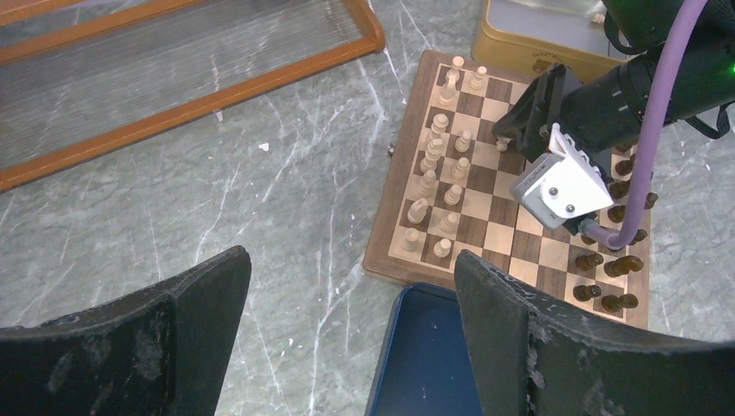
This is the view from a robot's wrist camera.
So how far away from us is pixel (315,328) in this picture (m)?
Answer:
0.377
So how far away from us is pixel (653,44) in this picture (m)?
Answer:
0.246
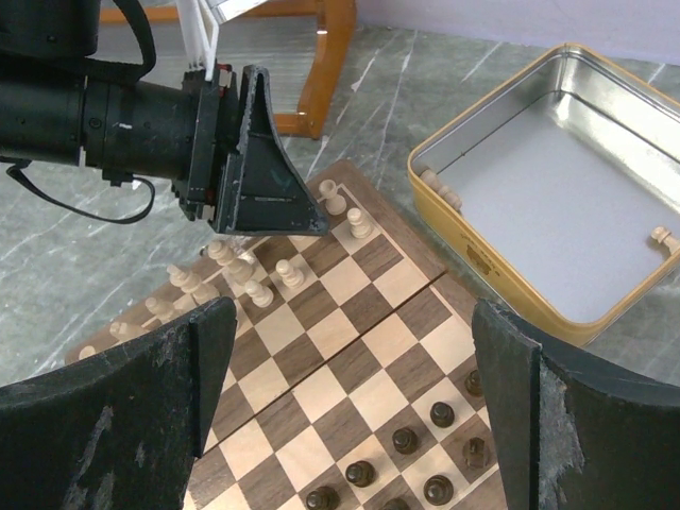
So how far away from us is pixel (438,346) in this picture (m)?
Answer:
0.315
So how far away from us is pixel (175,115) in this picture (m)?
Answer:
0.268
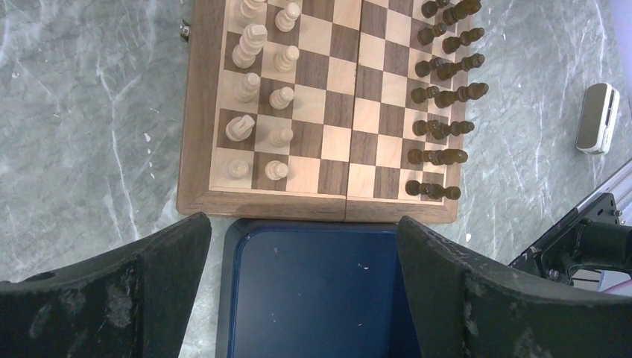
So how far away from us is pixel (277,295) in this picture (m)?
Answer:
0.299
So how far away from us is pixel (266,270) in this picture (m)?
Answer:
0.294
